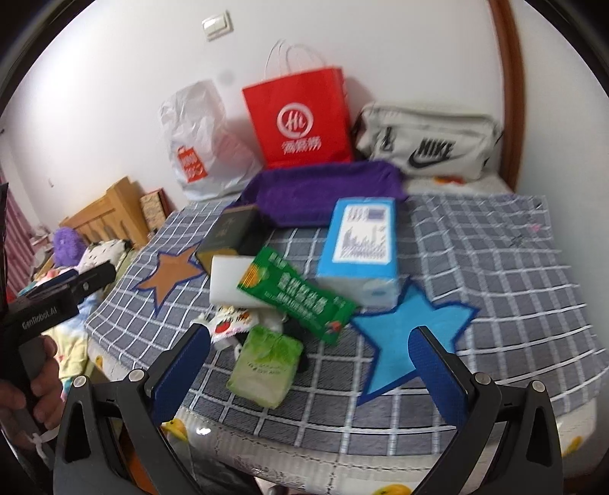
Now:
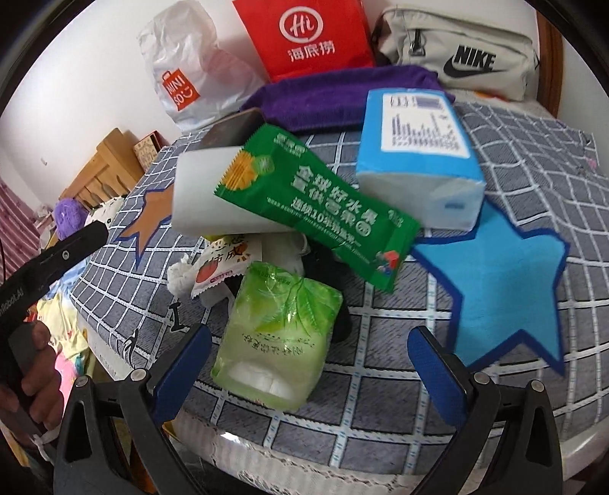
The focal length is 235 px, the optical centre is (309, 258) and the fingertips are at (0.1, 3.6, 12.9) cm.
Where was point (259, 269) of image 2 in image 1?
[258, 329]
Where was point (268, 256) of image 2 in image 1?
[262, 321]
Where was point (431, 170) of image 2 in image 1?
[360, 274]
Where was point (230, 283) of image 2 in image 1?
[238, 336]
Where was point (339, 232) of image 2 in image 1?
[303, 311]
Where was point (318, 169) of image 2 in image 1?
[293, 274]
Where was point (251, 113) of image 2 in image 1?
[251, 211]
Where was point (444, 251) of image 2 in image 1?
[371, 321]
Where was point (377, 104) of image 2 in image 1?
[339, 216]
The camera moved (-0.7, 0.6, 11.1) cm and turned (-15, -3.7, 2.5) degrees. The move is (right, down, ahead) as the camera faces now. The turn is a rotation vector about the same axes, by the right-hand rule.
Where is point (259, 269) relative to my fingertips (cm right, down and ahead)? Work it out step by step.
Match in image 1: (258, 329)
Lens distortion: too large to triangulate
Depth by eye ≈ 12.6 cm
Right of the camera = (x − centre x) × depth / focal length = (259 − 309) × 12.6 / 235 = -2.7 cm
Down from the camera = (y − centre y) × depth / focal length = (269 − 258) × 12.6 / 235 = 0.6 cm
From the fingertips = (right, down, depth) − fingertips = (-2.7, 0.6, 12.6) − (0.1, 3.6, 12.9) = (-2.8, -3.0, -0.3) cm
Between the fingers? no
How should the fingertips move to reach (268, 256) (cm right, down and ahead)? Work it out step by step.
Match in image 1: (262, 321)
Lens distortion: too large to triangulate
Depth by eye ≈ 16.2 cm
Right of the camera = (x − centre x) × depth / focal length = (268 − 309) × 16.2 / 235 = -2.8 cm
Down from the camera = (y − centre y) × depth / focal length = (256 − 258) × 16.2 / 235 = -0.1 cm
From the fingertips = (right, down, depth) − fingertips = (-2.8, -0.1, 16.2) − (0.1, 3.6, 12.9) = (-2.9, -3.7, 3.3) cm
Between the fingers? no
